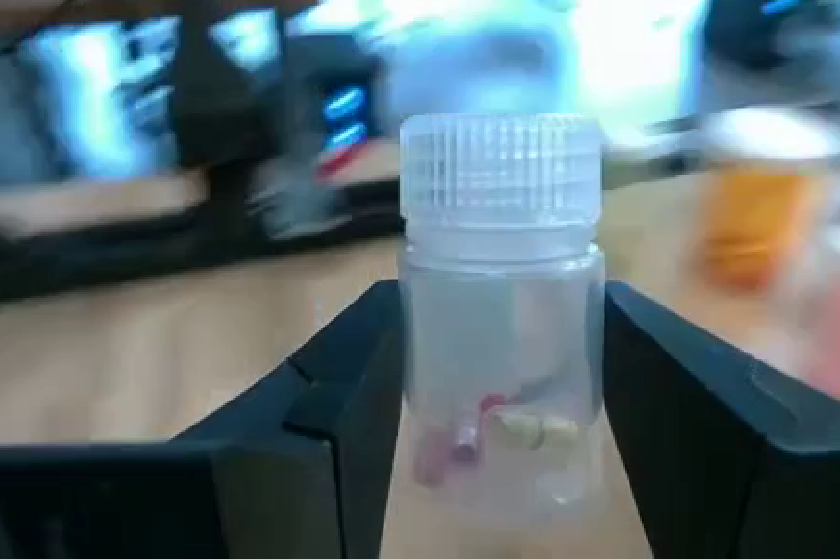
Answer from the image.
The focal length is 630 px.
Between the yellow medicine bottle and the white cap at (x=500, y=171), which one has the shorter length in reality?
the white cap
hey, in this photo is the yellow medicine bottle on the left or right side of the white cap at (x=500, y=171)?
right
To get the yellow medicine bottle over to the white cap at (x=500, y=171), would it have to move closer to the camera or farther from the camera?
closer
